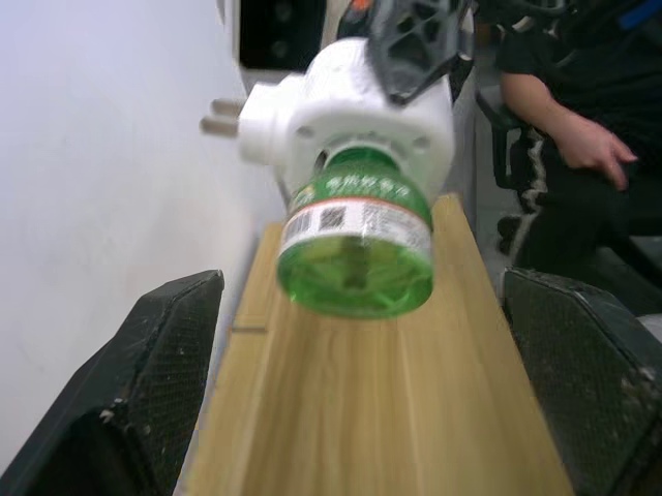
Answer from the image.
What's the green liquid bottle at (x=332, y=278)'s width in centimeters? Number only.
3.5
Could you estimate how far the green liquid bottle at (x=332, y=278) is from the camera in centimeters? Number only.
9.6
